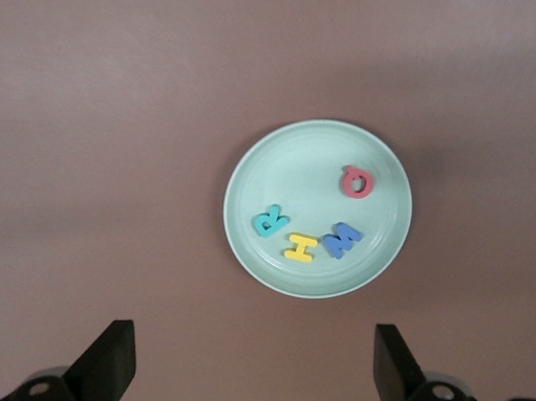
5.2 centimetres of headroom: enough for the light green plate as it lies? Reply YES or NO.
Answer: YES
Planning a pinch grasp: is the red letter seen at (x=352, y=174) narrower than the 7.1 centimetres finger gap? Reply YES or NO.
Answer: YES
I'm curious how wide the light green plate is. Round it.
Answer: 20 centimetres
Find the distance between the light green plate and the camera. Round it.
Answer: 44 centimetres
